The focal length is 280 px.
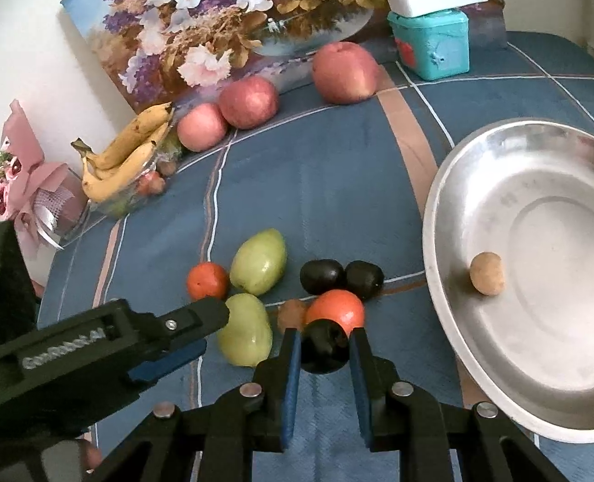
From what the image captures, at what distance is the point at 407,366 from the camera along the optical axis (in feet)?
0.487

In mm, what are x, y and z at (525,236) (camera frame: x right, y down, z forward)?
(159, -7, 150)

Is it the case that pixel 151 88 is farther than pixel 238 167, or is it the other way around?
pixel 151 88

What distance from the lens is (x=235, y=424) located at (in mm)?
60

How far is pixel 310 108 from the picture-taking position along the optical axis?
320mm

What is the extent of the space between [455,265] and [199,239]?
0.238 meters

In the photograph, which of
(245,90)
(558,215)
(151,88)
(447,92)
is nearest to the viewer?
(558,215)

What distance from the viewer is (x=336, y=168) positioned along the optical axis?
246mm

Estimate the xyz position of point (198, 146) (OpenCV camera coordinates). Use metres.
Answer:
(-0.139, -0.134, 0.364)

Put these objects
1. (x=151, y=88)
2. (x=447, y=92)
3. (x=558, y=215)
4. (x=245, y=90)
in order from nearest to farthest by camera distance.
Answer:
(x=558, y=215), (x=447, y=92), (x=245, y=90), (x=151, y=88)

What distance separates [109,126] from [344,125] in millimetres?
505

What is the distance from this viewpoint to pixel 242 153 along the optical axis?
0.324 meters

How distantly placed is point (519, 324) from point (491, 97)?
23.7cm

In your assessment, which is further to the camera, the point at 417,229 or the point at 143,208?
the point at 143,208

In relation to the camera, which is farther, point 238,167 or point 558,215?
point 238,167

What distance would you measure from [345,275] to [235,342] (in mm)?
84

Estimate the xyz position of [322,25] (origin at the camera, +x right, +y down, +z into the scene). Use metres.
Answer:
(0.026, -0.289, 0.293)

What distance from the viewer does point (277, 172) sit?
0.911 ft

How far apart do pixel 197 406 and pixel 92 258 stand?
371 millimetres

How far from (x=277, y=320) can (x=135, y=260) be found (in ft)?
0.777

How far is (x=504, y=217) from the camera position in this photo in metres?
0.163

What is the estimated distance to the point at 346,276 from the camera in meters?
0.178

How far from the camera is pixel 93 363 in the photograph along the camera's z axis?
0.231ft
